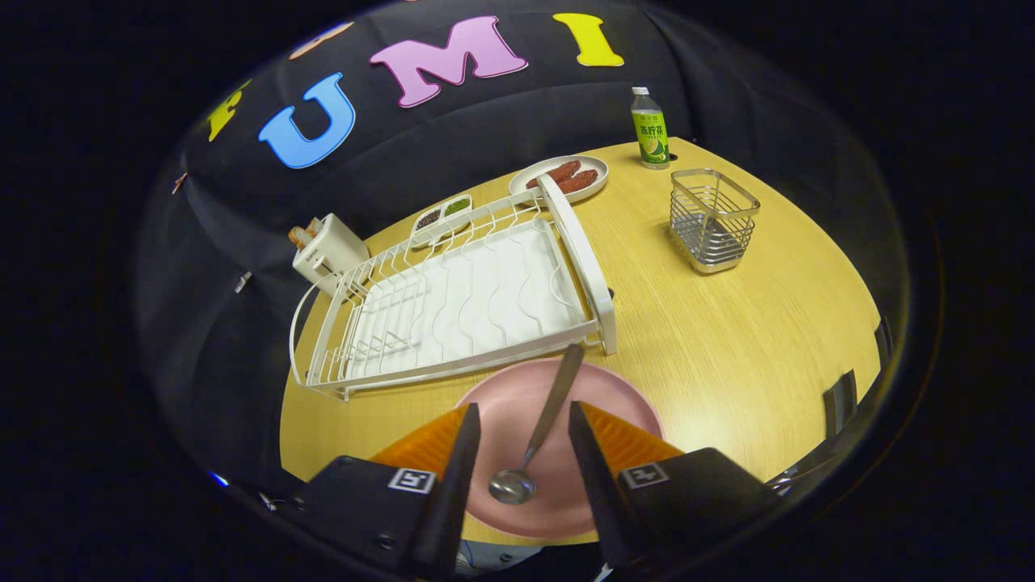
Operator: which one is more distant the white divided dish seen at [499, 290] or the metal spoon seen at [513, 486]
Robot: The white divided dish.
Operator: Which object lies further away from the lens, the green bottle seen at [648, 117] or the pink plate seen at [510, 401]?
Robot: The green bottle.
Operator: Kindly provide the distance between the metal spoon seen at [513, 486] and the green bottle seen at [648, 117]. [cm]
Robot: Around 61.8 cm.
